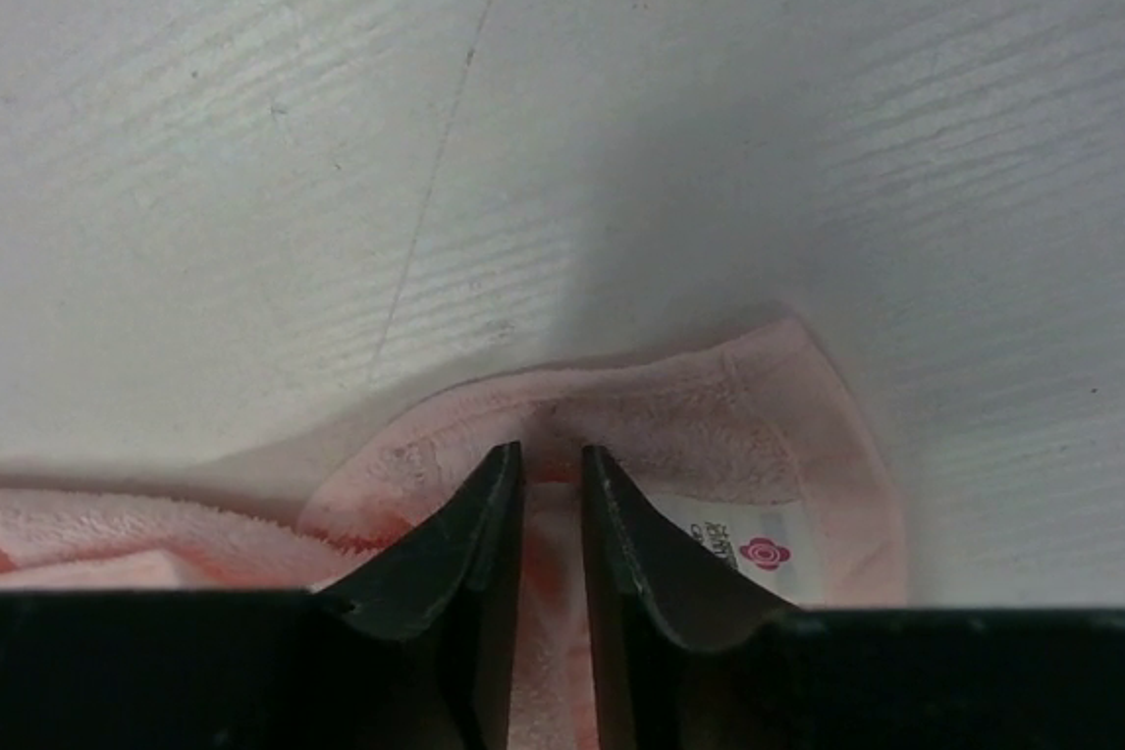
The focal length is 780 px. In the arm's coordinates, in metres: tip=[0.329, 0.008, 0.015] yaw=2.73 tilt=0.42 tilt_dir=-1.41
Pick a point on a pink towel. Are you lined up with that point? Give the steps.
Pink towel: pixel (741, 434)
Spot straight below the gripper: (555, 450)
Offset right in the image ≈ 0.035 m
Offset up in the image ≈ 0.008 m
Image right, in the arm's axes = (cos(yaw), sin(yaw)) = (cos(2.73), sin(2.73)) = (-0.916, 0.400)
Image up, in the arm's axes = (-sin(yaw), cos(yaw)) = (-0.400, -0.916)
Move = offset right * image right + offset up * image up = 0.035 * (-0.916, 0.400) + 0.008 * (-0.400, -0.916) = (-0.035, 0.007) m
New position = tip + move = (0.329, 0.008) + (-0.035, 0.007) = (0.294, 0.015) m
Distance to move = sqrt((-0.035)^2 + 0.007^2) = 0.036 m
Lined up (within 0.02 m)? 0.036 >= 0.02, so no
